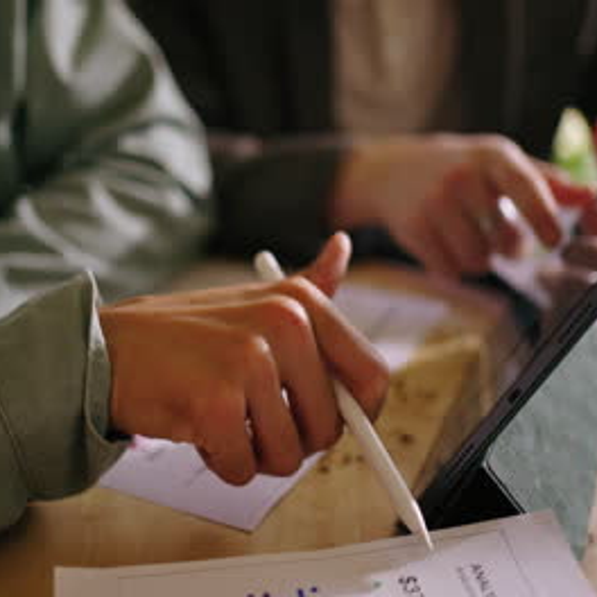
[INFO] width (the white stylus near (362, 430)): 0.9 centimetres
